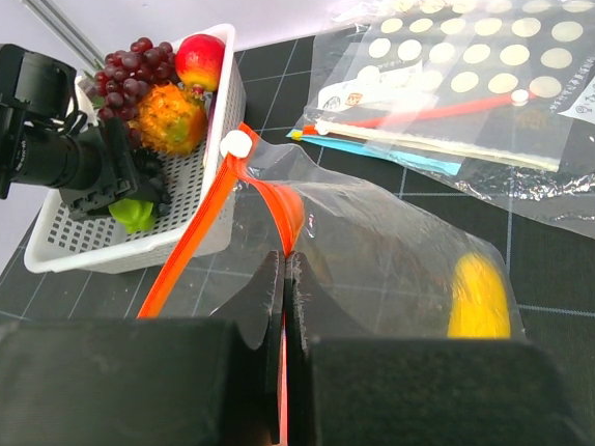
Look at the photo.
### From where the camera stands, is the surface at (x=564, y=293) or the surface at (x=268, y=115) closer?
the surface at (x=564, y=293)

### The surface at (x=29, y=123) is how far from the camera?
14.4 inches

### Give me the depth of the surface at (x=15, y=123).
13.5 inches

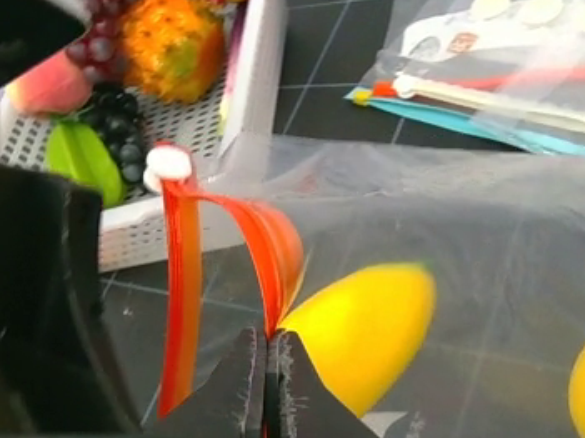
### The surface at (x=94, y=87) is how far from the camera?
22.7 inches

### Give me the depth of the surface at (x=147, y=22).
22.1 inches

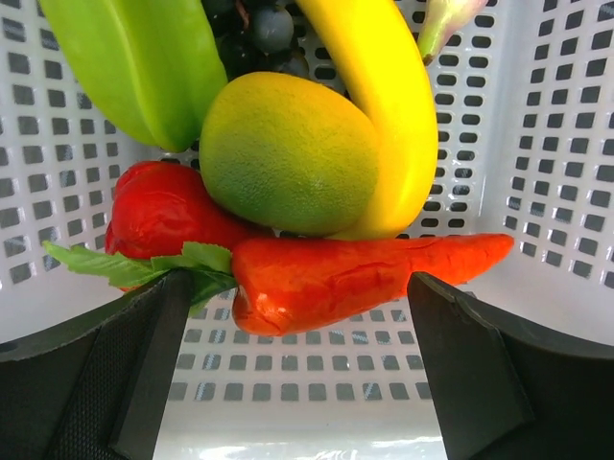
### The surface at (x=46, y=337) is how far from the camera?
3.1 inches

### Give me the depth of the surface at (x=441, y=224).
8.3 inches

